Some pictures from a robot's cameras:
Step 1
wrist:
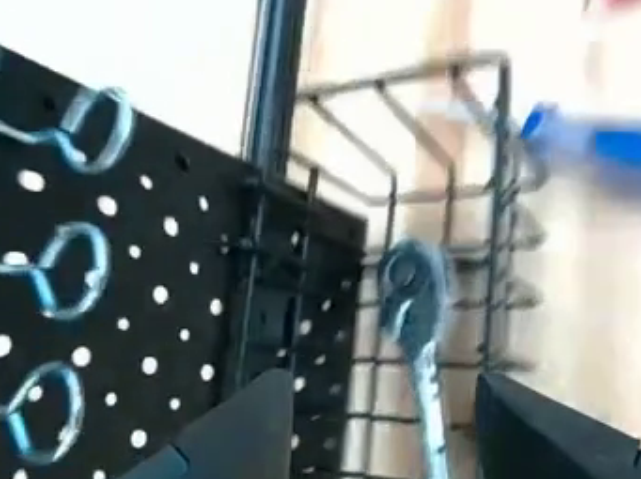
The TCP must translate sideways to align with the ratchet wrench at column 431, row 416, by 0.03 m to the right.
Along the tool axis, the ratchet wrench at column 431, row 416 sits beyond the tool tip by 0.12 m.
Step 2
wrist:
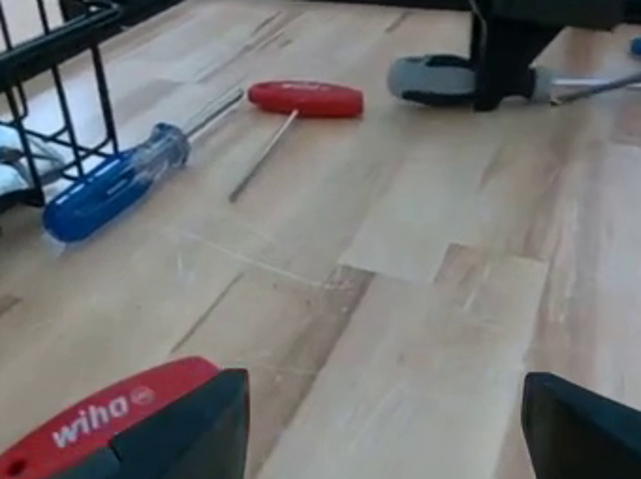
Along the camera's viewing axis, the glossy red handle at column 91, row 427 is 0.19 m out.
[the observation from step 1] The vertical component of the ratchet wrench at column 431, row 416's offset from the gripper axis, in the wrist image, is 0.08 m down.
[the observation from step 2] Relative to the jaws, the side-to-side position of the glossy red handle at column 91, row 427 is 0.09 m to the left.
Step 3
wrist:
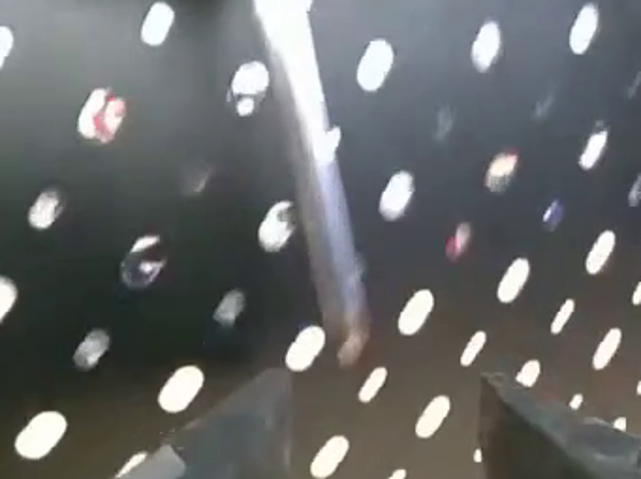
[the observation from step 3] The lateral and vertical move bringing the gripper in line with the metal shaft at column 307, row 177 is 0.01 m to the left and 0.04 m up.
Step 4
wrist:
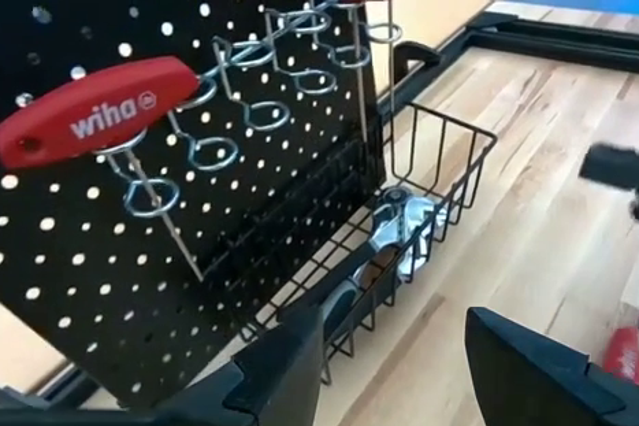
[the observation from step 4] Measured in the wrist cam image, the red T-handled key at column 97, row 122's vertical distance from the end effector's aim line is 0.04 m up.
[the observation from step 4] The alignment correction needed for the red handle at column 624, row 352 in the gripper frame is 0.19 m to the right and 0.13 m down.
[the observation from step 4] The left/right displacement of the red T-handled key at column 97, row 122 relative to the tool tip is 0.11 m to the left.
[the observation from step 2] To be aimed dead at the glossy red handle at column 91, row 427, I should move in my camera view down.
